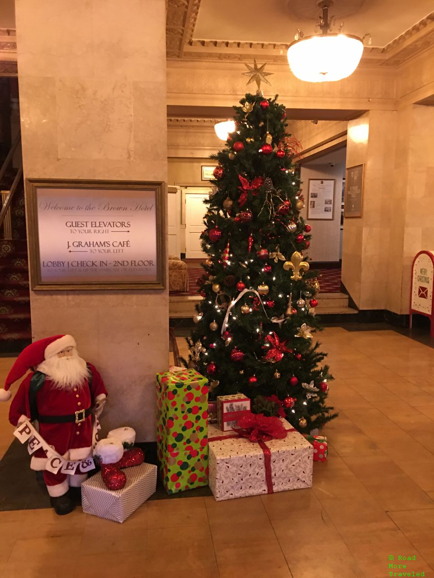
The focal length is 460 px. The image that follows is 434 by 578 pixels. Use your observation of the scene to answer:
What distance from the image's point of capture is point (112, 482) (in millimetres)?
2262

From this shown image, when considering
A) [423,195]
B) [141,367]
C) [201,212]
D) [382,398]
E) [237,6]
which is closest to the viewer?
[141,367]

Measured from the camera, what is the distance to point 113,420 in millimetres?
2768

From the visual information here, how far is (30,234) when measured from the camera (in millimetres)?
2533

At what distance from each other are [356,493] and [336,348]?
3.01 metres

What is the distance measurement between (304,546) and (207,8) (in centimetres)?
478

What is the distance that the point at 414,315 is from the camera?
21.4ft

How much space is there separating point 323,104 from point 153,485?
18.0ft

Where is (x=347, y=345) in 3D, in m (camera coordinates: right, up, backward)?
(1.60, -0.69, -5.62)

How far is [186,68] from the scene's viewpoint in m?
5.91

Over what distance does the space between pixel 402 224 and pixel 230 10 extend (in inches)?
139

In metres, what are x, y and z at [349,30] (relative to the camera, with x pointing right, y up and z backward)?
(1.52, 2.97, -5.28)

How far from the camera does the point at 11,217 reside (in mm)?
6336

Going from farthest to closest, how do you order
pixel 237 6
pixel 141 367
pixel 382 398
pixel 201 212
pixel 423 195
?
pixel 201 212 → pixel 423 195 → pixel 237 6 → pixel 382 398 → pixel 141 367

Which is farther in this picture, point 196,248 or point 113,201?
point 196,248

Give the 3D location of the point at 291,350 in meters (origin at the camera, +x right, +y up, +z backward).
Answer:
(0.49, -0.40, -3.04)

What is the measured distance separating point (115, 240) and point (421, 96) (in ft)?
16.5

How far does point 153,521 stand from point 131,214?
1616mm

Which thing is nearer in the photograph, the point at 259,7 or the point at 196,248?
the point at 259,7

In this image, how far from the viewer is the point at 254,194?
2.97m

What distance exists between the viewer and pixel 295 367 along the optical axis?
9.96 ft

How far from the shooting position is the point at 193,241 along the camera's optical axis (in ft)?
41.1
